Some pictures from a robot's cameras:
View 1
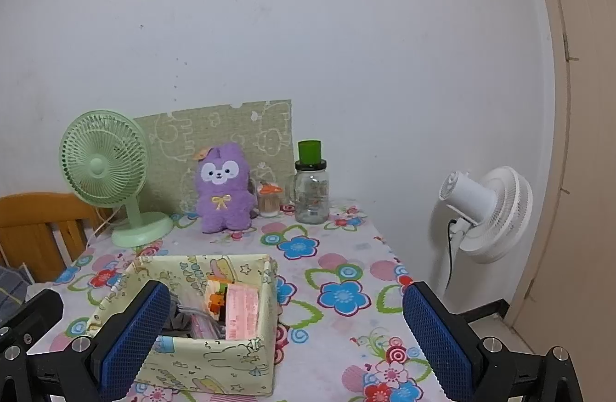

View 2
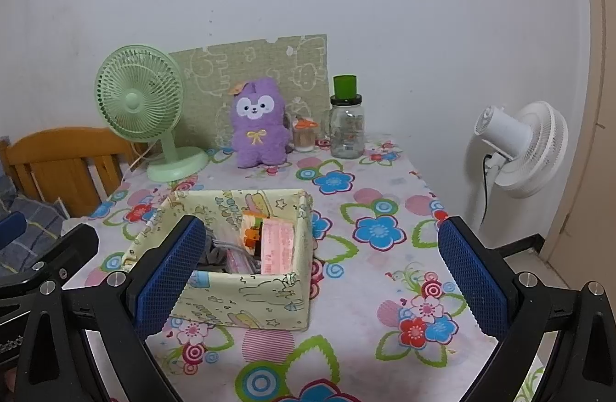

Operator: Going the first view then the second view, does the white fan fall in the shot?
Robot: No
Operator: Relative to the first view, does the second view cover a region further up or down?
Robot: Down
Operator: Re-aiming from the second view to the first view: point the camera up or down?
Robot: Up
